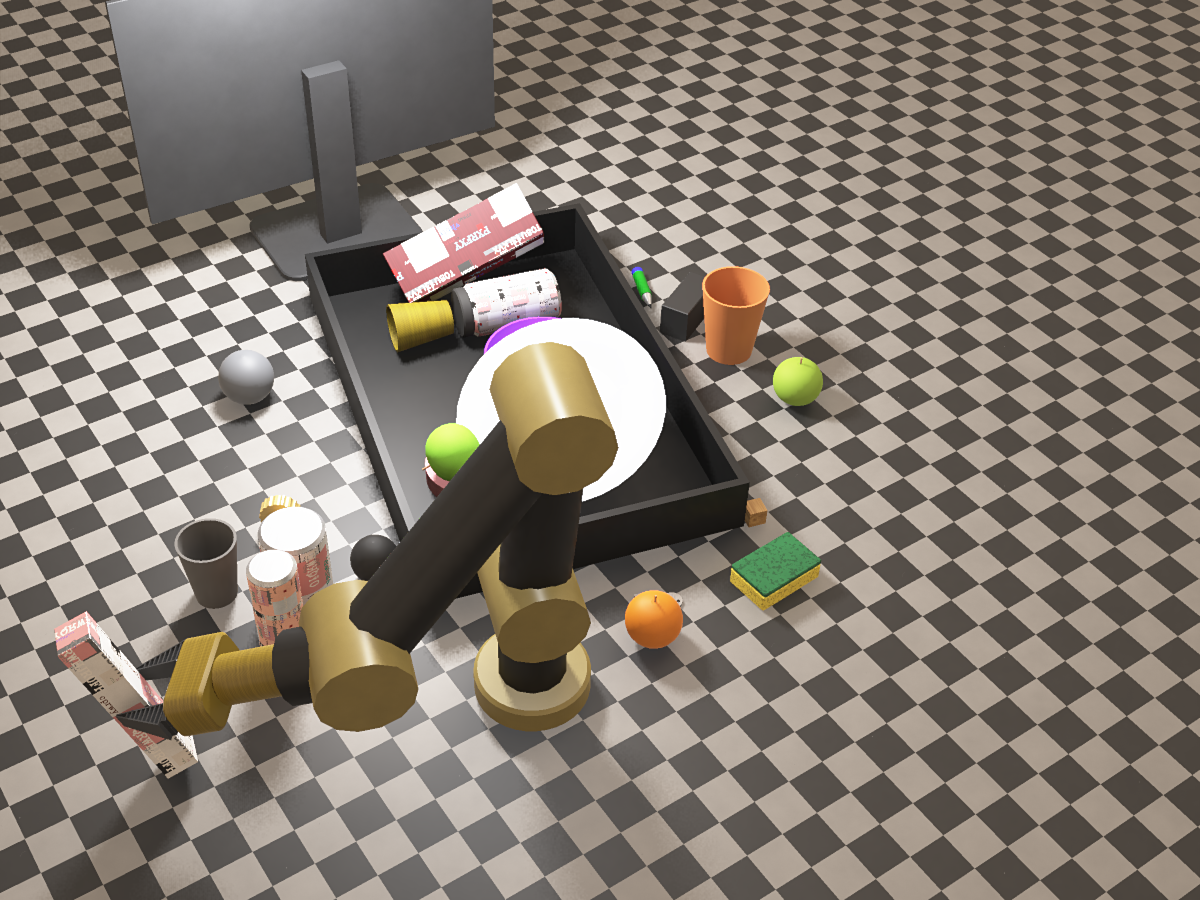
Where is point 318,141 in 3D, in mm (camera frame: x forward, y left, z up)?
(2137, 387, 425)

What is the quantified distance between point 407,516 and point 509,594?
0.907 ft

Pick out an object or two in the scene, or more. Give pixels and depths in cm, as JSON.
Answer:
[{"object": "box", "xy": [119, 688], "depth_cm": 149.7}, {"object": "jar", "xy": [505, 301], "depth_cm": 208.0}]

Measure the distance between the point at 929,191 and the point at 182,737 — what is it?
143.6 cm

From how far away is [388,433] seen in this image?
197.7cm

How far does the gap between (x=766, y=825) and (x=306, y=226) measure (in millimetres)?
1167

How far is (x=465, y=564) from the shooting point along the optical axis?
142.0 cm

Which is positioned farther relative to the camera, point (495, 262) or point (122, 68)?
point (495, 262)

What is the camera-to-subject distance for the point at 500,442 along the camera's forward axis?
1.405 meters

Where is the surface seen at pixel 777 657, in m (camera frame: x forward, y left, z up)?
(1.735, -0.198, -0.232)

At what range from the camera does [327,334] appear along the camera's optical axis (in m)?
2.079

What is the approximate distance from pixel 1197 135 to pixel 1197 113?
2.81 inches

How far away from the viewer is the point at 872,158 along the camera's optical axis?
2476 millimetres

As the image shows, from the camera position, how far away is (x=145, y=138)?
6.649 feet

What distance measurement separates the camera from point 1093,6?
286.8 cm

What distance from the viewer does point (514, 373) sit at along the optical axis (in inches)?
55.71

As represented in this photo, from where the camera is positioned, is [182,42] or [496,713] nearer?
[496,713]

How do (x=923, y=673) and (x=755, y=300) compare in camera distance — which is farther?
(x=755, y=300)
